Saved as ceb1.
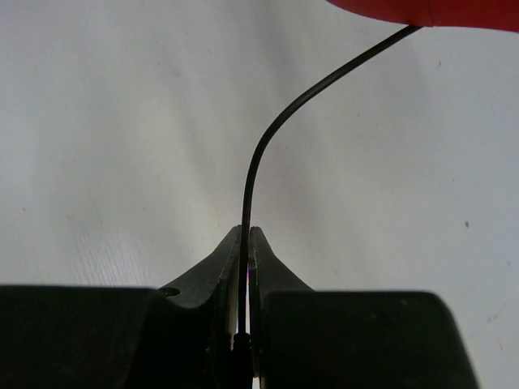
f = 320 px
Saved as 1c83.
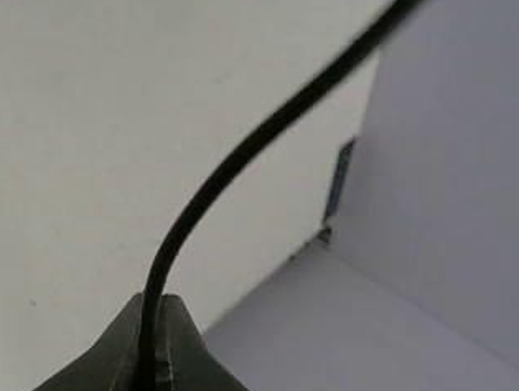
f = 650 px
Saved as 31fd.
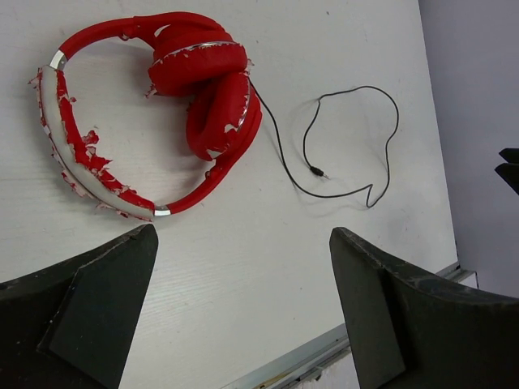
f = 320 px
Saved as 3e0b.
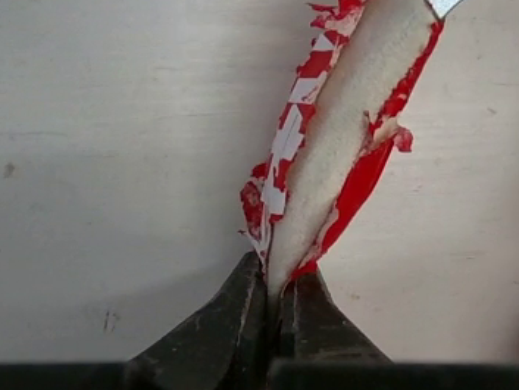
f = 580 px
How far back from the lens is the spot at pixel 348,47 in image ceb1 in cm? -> 36.8
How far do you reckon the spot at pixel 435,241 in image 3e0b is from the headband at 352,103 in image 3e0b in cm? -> 7.7
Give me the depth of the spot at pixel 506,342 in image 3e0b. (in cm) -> 18.8
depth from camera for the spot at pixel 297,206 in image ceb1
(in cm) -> 33.0
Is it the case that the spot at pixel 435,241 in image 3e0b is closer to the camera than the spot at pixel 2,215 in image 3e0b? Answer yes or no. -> No.
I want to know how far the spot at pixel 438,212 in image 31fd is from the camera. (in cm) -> 70.3
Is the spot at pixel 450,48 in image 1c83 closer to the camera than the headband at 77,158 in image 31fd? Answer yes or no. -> No.
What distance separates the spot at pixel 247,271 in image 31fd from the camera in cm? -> 36.0
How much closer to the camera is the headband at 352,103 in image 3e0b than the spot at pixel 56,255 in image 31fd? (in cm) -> 14.2
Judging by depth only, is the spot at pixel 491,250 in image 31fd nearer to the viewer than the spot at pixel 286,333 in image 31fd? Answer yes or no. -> No.
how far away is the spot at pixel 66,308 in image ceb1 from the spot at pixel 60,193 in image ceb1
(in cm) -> 29.7
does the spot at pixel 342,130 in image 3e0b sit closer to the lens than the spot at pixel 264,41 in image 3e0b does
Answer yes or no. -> Yes.
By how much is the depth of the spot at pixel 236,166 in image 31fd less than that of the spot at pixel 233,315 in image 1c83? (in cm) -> 32.8
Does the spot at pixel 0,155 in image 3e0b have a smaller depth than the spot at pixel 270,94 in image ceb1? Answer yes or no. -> Yes.
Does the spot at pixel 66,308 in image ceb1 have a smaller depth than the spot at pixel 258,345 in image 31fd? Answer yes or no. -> Yes.
